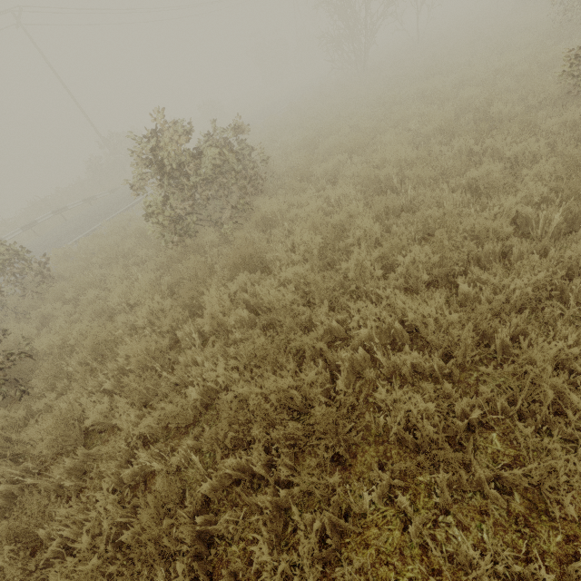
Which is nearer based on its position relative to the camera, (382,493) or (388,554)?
(388,554)

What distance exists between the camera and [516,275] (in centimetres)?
280

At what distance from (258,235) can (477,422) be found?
5.11 metres

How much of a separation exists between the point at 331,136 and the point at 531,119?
5.67m

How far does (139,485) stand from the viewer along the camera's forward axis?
10.6ft

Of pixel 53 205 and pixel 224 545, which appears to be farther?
pixel 53 205

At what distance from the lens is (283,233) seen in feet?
20.5

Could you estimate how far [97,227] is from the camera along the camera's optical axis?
44.4 feet

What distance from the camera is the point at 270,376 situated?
10.00 feet

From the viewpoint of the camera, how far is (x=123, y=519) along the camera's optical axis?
108 inches

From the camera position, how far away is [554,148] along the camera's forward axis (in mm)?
4758

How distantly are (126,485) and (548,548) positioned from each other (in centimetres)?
372

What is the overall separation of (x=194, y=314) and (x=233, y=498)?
336 centimetres

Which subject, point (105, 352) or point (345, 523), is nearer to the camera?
point (345, 523)

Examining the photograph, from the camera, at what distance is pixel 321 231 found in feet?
17.5

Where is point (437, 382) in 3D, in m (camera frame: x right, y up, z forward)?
(1.47, -0.92, 2.91)

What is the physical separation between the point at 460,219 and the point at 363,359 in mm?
2587

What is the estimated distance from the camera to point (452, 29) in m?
22.0

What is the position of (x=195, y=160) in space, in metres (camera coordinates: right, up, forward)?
(-2.25, 3.09, 6.89)

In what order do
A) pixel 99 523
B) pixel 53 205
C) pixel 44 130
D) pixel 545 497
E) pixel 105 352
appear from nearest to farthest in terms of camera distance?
pixel 545 497, pixel 99 523, pixel 105 352, pixel 53 205, pixel 44 130

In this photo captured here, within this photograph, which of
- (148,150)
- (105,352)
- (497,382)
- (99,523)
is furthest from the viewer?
(148,150)

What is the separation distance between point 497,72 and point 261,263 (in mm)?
8966

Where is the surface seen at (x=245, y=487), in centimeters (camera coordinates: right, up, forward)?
(-42, -185, 274)
